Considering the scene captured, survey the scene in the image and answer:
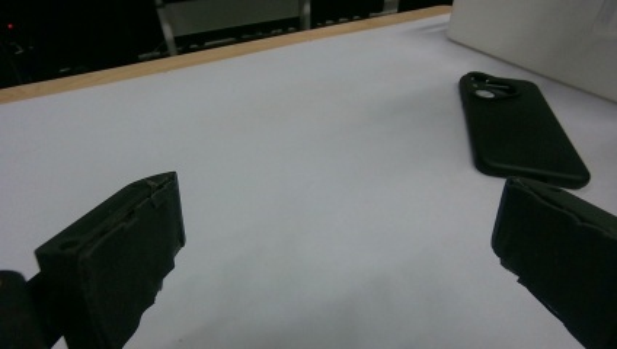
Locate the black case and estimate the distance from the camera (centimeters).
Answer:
(521, 134), 26.0 centimeters

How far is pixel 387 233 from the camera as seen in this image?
0.196m

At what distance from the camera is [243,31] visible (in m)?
2.017

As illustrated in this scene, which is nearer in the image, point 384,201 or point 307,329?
point 307,329

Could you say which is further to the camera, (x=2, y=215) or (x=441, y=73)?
(x=441, y=73)

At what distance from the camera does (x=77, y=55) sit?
1578 millimetres

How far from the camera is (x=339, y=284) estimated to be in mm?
171

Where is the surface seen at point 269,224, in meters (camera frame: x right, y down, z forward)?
(-0.025, 0.031, 0.201)

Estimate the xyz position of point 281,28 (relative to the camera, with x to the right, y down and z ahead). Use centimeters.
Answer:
(-18.1, -97.9, 209.9)

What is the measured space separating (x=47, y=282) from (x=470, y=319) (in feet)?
0.560

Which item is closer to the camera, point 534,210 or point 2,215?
point 534,210

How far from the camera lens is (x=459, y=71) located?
372mm

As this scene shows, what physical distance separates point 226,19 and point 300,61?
1448mm

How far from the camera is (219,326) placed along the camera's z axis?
0.153 m

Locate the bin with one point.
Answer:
(537,37)

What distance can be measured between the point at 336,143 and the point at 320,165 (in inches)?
1.23

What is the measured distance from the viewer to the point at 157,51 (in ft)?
5.496

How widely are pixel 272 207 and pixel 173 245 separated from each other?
0.131m

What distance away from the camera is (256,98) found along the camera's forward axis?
32.3 cm
